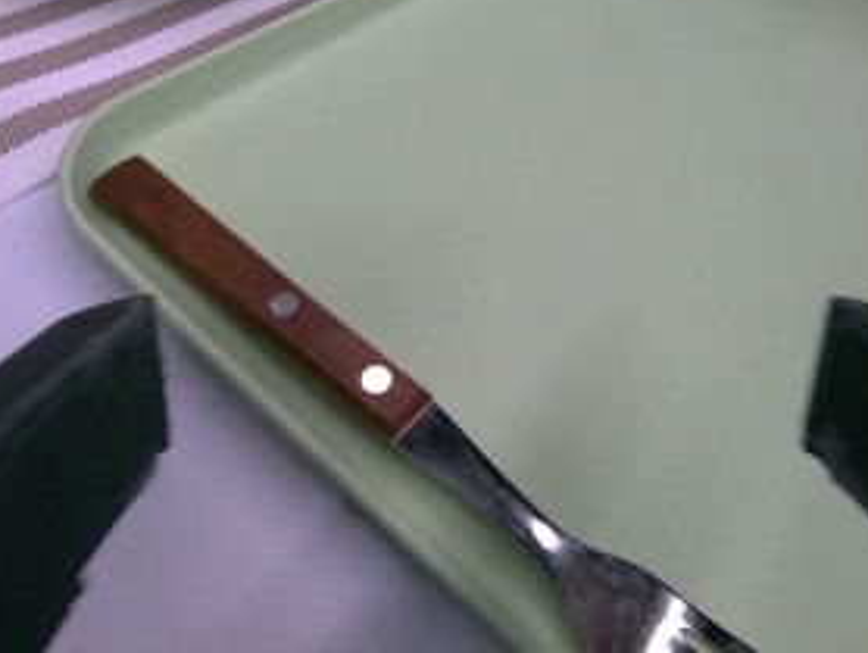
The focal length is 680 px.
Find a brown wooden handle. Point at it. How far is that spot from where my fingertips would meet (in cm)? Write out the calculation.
Where the fingertips would meet: at (482, 323), depth ≈ 11.4 cm
Brown wooden handle: at (192, 239), depth ≈ 16.2 cm
Ahead = object depth - fingertip depth = 16.2 - 11.4 = 4.8 cm
Right of the fingertips ≈ -6.5 cm
Down from the fingertips ≈ -1.7 cm
Straight-line distance = sqrt(ahead^2 + right^2 + down^2) = sqrt(4.8^2 + (-6.5)^2 + (-1.7)^2) = 8.3 cm
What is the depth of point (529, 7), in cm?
25.8
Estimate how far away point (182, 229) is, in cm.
16.3
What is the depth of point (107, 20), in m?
0.22
